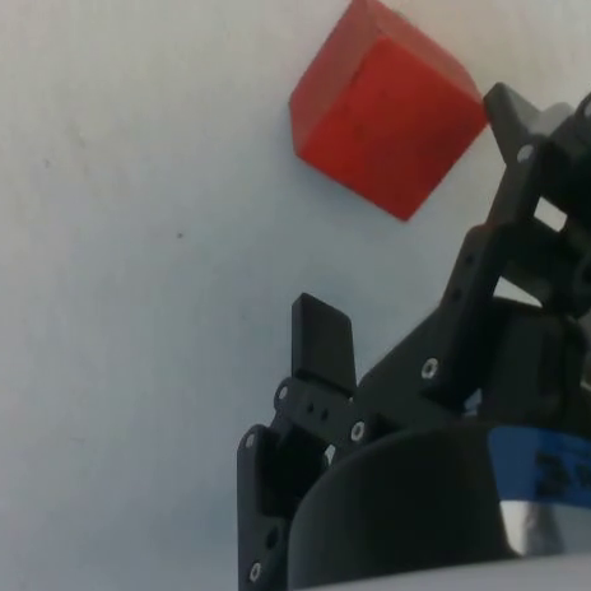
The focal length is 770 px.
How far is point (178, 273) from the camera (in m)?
0.35
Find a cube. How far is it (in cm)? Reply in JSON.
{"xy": [385, 107], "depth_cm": 25.2}
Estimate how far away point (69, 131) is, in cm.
30.3
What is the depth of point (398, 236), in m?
0.34
